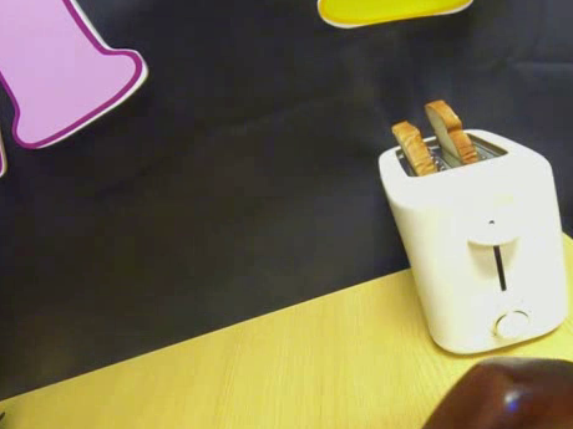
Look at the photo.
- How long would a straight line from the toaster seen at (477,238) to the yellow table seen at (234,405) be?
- ~0.283m
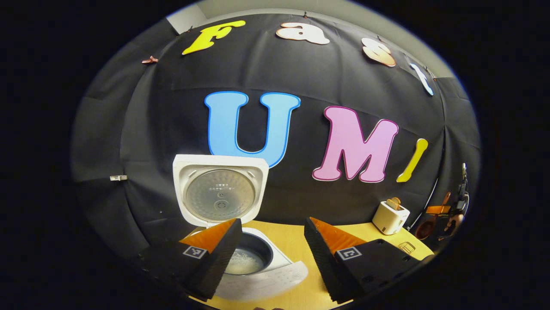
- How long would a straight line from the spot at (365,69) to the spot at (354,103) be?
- ~0.212m
